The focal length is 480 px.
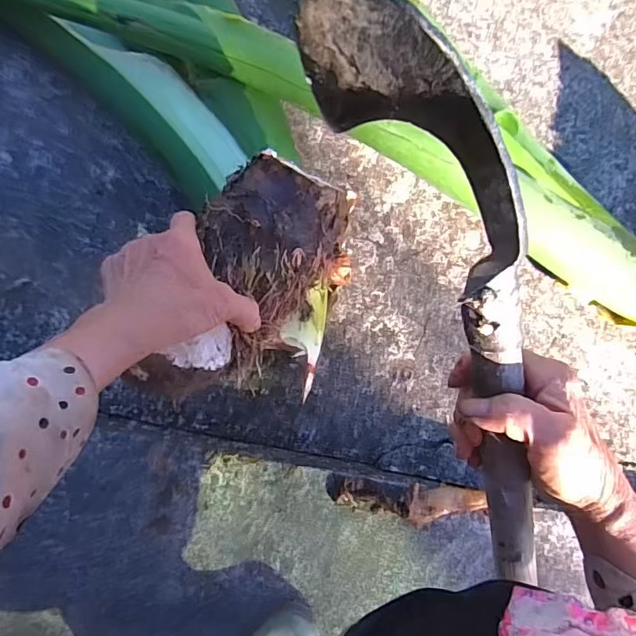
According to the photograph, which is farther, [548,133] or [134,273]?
[548,133]

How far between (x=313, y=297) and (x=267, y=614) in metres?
0.34

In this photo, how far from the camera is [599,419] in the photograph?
54.9cm

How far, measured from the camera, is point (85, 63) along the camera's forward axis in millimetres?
513

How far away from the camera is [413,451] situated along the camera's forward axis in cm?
52.9

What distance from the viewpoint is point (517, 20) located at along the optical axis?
0.58 metres

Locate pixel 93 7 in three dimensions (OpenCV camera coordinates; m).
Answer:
(-0.200, -0.276, 0.454)

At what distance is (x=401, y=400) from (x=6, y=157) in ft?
1.65

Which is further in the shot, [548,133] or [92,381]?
[548,133]

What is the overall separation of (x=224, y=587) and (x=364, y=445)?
0.21 meters

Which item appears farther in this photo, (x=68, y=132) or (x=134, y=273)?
(x=68, y=132)

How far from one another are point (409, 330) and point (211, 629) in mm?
387

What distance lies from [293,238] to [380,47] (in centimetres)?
16.7

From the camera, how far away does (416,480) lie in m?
0.50

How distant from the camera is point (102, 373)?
26.9 cm

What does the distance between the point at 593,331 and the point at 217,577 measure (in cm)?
50.6

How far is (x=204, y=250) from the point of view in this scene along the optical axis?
0.36 meters

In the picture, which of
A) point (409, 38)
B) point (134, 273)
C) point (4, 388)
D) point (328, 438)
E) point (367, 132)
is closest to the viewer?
point (409, 38)

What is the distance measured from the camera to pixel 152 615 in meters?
0.48

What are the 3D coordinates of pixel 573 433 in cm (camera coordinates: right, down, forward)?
(13.6, 6.2, 24.4)

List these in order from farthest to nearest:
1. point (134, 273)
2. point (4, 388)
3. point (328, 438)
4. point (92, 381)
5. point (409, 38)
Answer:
point (328, 438) → point (134, 273) → point (92, 381) → point (4, 388) → point (409, 38)

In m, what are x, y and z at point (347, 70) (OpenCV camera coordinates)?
(0.016, -0.128, 0.259)

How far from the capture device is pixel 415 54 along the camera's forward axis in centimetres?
20.5
